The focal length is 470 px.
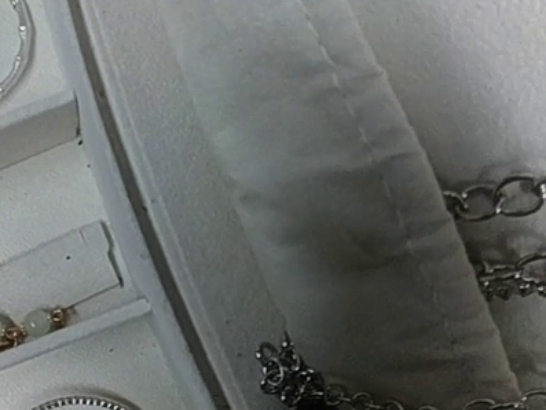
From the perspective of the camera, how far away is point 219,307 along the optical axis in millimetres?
96

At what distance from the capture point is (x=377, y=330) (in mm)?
79

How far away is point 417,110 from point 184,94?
0.165ft

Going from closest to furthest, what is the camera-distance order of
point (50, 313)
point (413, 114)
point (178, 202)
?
point (413, 114)
point (178, 202)
point (50, 313)

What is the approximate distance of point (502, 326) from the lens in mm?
65

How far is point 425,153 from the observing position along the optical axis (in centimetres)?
6.8

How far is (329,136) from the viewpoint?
0.075 meters

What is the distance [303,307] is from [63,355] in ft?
0.269

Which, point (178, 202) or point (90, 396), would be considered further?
point (90, 396)

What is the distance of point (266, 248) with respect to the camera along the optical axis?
3.75 inches

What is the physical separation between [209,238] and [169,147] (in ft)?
0.067

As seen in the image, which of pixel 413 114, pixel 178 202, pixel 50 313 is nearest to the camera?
pixel 413 114

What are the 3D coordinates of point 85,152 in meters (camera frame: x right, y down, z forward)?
(-0.058, -0.017, 0.138)

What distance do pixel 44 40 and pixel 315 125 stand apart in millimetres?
114

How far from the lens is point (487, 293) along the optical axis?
6.6 cm

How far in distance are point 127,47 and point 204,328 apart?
0.204 ft

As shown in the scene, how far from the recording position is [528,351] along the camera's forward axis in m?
0.063

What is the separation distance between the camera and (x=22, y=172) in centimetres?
13.2

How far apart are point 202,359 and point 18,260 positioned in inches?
2.76

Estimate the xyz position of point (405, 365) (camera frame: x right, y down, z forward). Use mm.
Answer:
(23, 28, 76)

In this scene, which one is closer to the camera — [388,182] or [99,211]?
[388,182]

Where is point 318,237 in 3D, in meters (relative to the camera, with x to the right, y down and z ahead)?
(0.008, 0.006, 0.084)

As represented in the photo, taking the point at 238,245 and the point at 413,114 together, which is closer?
the point at 413,114
